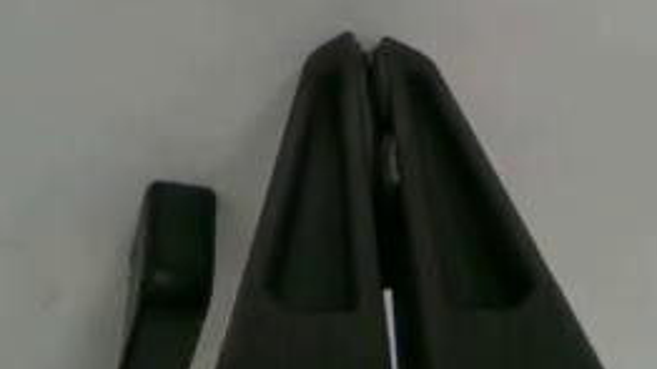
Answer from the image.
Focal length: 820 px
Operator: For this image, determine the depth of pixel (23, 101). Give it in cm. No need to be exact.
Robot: 11 cm
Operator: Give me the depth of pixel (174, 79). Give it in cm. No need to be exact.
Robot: 11 cm
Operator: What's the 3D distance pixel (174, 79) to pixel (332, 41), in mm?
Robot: 22 mm
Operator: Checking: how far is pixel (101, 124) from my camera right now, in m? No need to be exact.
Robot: 0.11 m
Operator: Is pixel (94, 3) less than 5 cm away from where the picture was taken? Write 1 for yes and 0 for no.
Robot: 0
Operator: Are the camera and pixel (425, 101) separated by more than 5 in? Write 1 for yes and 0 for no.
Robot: 0
